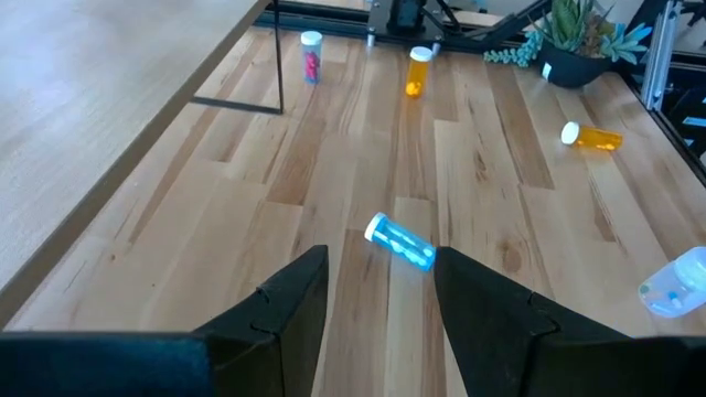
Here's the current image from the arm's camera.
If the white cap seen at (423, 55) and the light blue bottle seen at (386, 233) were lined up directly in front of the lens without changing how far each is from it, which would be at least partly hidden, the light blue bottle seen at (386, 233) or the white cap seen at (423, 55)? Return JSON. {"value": "the white cap"}
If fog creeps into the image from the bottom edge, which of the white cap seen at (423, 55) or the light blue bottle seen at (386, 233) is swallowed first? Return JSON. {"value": "the light blue bottle"}
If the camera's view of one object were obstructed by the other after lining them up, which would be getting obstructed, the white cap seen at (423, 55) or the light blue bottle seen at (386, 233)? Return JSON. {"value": "the white cap"}
